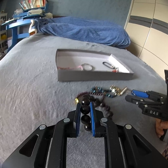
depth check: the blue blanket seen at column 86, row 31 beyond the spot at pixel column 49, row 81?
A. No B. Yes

B. Yes

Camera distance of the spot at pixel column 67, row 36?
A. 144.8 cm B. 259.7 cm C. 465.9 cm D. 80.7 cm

D. 80.7 cm

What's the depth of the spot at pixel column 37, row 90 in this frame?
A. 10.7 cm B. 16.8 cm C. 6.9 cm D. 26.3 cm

B. 16.8 cm

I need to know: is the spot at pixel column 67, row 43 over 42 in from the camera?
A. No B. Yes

A. No

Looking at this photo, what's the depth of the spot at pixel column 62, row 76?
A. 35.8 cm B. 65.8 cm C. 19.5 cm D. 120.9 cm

C. 19.5 cm

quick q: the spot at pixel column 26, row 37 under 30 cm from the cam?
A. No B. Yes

A. No

